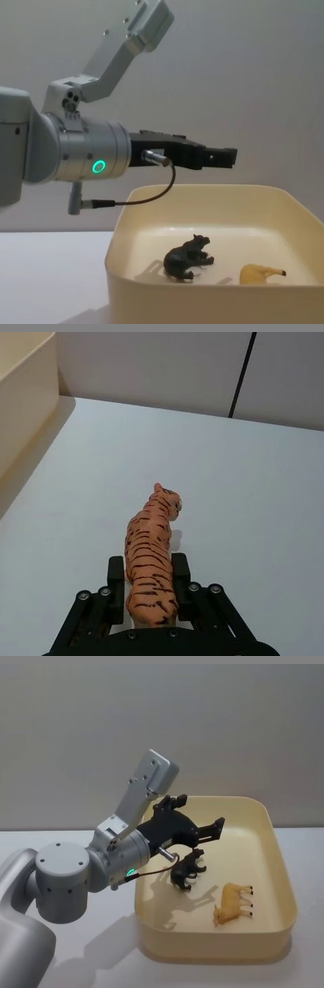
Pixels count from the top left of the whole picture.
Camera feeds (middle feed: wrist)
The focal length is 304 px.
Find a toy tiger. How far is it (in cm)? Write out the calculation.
Pixel: (153, 554)
Edge pixels: (124, 555), (170, 556)
Size in the image = √((170 − 124)² + (556 − 555)²) = 46 px
Real size ≈ 2.5 cm
Distance = focal length × real size / size in the image = 304 × 2.5 / 46 = 16.5 cm
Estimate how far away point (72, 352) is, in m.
0.343
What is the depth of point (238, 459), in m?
0.312
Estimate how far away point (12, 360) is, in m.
0.337
